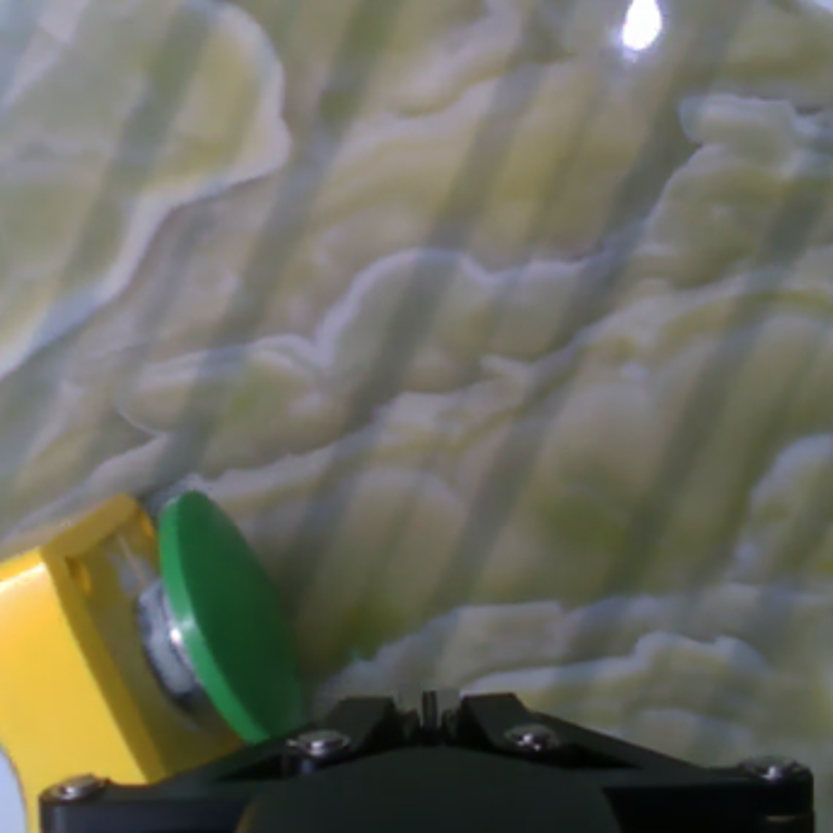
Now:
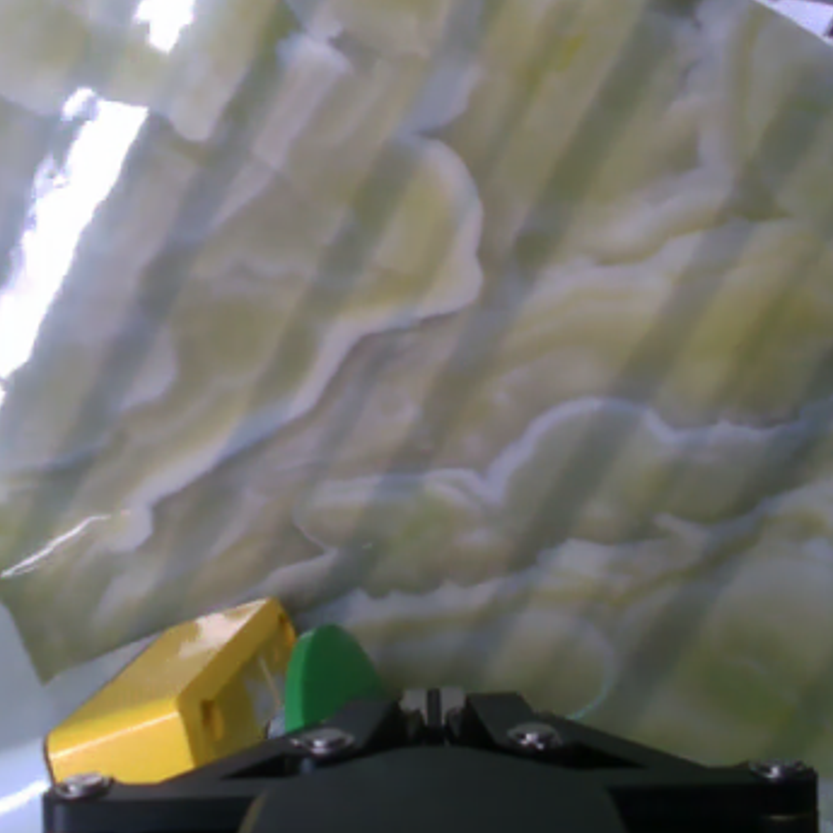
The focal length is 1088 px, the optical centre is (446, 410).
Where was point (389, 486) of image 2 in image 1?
[215, 361]
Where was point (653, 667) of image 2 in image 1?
[495, 509]
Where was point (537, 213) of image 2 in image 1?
[335, 70]
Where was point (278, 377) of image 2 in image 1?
[88, 259]
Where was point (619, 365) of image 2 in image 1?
[431, 214]
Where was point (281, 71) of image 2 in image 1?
out of view
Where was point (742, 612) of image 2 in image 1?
[573, 442]
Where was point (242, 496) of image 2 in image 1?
[61, 388]
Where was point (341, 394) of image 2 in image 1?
[156, 271]
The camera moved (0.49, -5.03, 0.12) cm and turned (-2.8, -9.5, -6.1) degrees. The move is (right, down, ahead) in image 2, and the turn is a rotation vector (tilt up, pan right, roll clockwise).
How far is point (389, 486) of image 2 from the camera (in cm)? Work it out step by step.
In image 1: (215, 361)
Lens distortion: small
Without the rotation = (215, 361) rotated by (2.8, 9.5, 6.1) degrees = (407, 295)
Parallax in y = 295 - 486 = -191 px
Pixels from centre = 295 - 410 = -115 px
Depth = (focal length × move down - pixels from centre × move ahead) / parallax = (1088 × (-5.03) - (-115) × 0.12) / (-191) = (-5472.64 - (-13.8)) / (-191) = -5458.84 / (-191) = 28.6 cm
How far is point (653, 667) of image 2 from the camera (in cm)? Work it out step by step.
In image 1: (495, 509)
Lens distortion: small
Without the rotation = (495, 509) rotated by (2.8, 9.5, 6.1) degrees = (670, 472)
Parallax in y = 472 - 667 = -195 px
Pixels from centre = 472 - 410 = 62 px
Depth = (focal length × move down - pixels from centre × move ahead) / parallax = (1088 × (-5.03) - 62 × 0.12) / (-195) = (-5472.64 - 7.44) / (-195) = -5480.08 / (-195) = 28.1 cm
